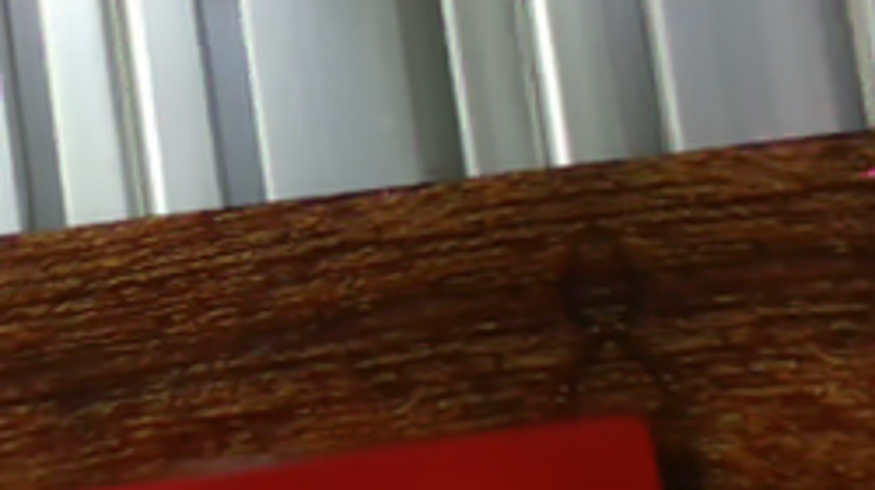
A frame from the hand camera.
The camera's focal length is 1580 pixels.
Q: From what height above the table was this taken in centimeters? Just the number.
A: 30.2
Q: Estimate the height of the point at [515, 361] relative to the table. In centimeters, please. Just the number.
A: 0.0
